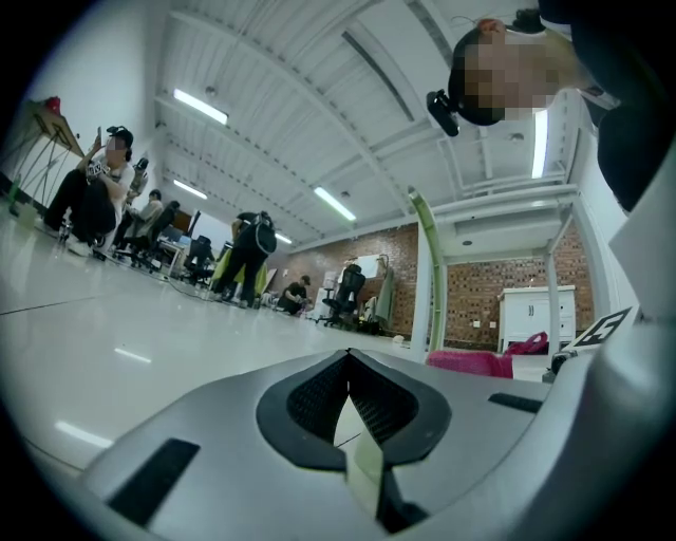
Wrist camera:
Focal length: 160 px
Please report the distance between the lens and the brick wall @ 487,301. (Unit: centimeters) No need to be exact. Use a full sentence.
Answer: From the viewpoint of this photo, the brick wall @ 487,301 is 192 centimeters away.
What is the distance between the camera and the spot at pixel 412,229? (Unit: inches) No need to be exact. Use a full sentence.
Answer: Relative to the camera, the spot at pixel 412,229 sits at a depth of 129 inches.
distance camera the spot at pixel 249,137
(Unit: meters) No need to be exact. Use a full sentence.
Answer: From where the picture was taken, the spot at pixel 249,137 is about 2.33 meters away.
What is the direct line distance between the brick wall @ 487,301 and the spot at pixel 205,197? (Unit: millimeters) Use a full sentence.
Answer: A straight line from the brick wall @ 487,301 to the spot at pixel 205,197 would be 7262 millimeters long.
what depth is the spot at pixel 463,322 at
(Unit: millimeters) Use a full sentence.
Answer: From the lens, the spot at pixel 463,322 is about 2064 millimeters away.
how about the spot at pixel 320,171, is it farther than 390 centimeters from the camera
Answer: no
